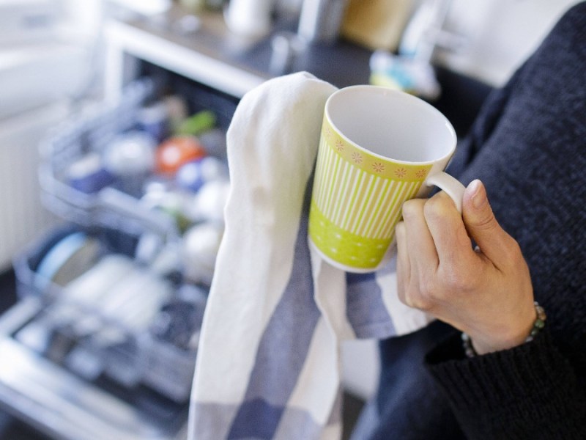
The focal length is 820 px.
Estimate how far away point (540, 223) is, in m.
0.61
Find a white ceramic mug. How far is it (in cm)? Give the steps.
Pixel: (375, 171)
Edge pixels: (334, 265), (409, 94)
Apparent size = sqrt((409 - 334)**2 + (265 - 94)**2) = 187 px
Physical size ~ 11.8 cm
Depth = focal length * physical size / apparent size = 820 * 11.8 / 187 = 51.7 cm
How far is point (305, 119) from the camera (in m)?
0.52
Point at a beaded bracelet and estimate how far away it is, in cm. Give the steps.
Pixel: (529, 338)
Edge pixels: (464, 348), (546, 317)
Apparent size = sqrt((546 - 464)**2 + (348 - 317)**2) = 88 px
Physical size ~ 6.0 cm
Depth = focal length * physical size / apparent size = 820 * 6.0 / 88 = 55.9 cm
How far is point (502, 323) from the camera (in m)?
0.53
